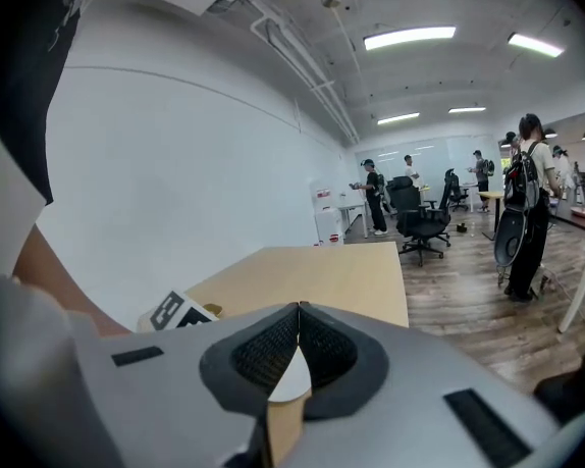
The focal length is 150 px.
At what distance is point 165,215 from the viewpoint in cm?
67.6

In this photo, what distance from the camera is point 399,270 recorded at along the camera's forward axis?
509 mm

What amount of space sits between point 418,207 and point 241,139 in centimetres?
222.5

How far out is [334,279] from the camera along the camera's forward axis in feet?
1.925

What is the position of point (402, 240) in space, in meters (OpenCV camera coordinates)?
(1.914, 0.123, 2.334)

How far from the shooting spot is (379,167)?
3.870 metres

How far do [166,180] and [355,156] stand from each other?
476.3 cm

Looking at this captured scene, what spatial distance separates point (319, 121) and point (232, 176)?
2633mm

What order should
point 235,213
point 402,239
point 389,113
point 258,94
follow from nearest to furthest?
point 235,213 → point 258,94 → point 402,239 → point 389,113

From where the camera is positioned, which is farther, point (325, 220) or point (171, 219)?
point (325, 220)

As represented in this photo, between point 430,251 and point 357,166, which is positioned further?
point 357,166

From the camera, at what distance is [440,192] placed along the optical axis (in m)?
3.128

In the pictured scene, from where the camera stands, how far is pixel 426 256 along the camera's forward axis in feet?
5.287

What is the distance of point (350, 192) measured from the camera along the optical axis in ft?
13.232

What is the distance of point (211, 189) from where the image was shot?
0.903m

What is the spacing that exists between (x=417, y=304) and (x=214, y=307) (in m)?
1.475

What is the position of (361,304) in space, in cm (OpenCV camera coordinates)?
(20.2, 21.1, 41.2)

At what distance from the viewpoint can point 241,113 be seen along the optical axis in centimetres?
107.6

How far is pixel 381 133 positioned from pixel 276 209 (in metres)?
4.357

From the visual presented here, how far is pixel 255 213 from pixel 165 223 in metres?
0.659

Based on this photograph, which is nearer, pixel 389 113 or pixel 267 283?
pixel 267 283

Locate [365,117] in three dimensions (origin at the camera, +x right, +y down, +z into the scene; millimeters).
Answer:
(2108, -3412, 3550)

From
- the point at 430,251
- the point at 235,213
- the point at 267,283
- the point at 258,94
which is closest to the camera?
the point at 267,283
